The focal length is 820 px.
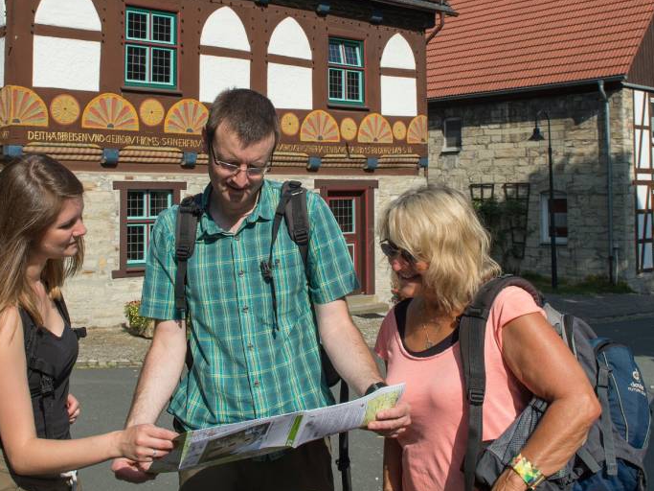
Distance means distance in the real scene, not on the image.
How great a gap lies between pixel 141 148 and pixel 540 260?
523 inches

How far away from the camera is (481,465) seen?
2.42 m

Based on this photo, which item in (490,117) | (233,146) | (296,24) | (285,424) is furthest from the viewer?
(490,117)

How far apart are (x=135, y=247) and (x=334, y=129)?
4882mm

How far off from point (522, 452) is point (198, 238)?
1235mm

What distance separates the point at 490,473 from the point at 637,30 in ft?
72.8

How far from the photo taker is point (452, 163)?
2543cm

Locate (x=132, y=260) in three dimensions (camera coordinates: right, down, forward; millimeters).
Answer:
(-3344, 256, 14010)

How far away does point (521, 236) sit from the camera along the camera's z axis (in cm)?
2367

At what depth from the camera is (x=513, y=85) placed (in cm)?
2354

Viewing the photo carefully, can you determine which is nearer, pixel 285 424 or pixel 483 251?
pixel 285 424

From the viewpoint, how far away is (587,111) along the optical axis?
22377 millimetres

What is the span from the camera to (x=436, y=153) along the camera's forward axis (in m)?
25.9

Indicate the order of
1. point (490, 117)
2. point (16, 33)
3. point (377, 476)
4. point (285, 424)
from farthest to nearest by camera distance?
point (490, 117)
point (16, 33)
point (377, 476)
point (285, 424)

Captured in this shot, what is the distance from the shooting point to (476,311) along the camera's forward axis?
249 centimetres

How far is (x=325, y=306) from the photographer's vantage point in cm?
281

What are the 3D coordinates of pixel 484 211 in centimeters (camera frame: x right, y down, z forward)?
(446, -97, 2359)

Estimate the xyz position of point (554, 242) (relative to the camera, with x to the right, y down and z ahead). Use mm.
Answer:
(6009, -91, 22133)

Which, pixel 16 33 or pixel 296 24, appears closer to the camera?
pixel 16 33

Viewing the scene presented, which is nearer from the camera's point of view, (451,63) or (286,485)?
(286,485)

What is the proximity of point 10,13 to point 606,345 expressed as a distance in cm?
1233

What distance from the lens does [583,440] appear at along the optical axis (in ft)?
7.73

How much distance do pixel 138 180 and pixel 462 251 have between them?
473 inches
